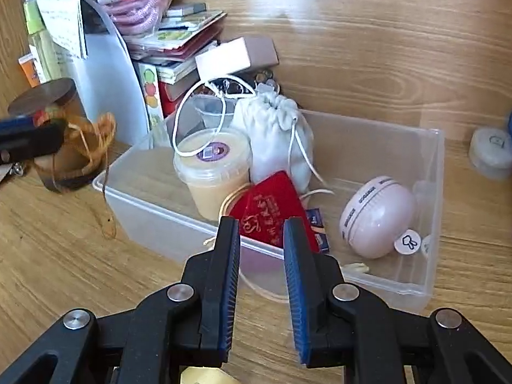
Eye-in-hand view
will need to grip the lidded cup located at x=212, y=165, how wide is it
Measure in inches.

Approximately 2.4 inches.

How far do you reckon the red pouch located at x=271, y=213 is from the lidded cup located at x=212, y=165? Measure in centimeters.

6.3 centimeters or so.

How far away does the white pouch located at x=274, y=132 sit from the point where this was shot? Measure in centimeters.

The white pouch located at x=274, y=132 sits about 27.0 centimeters away.

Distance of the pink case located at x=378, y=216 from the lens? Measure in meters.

The depth is 0.220 meters.

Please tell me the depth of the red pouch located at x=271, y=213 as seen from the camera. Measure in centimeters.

Close to 26.0 centimeters.

